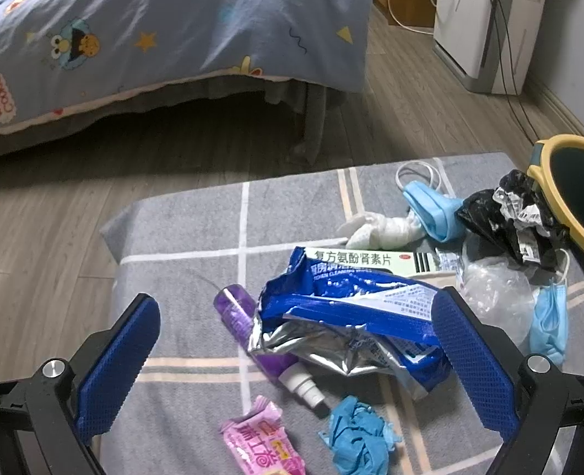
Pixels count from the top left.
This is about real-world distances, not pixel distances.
- distance from pixel column 267, row 451 to pixel column 370, row 81: 104 centimeters
- pixel column 370, row 81 camera range: 98 centimeters
- proximity winner pixel column 477, row 39 vs pixel column 117, row 246: Pixel column 117, row 246
- depth difference (pixel column 258, row 156 farther than pixel column 267, row 451): 57 centimeters
- sensor-to-pixel column 506, row 212 distance: 27 centimeters
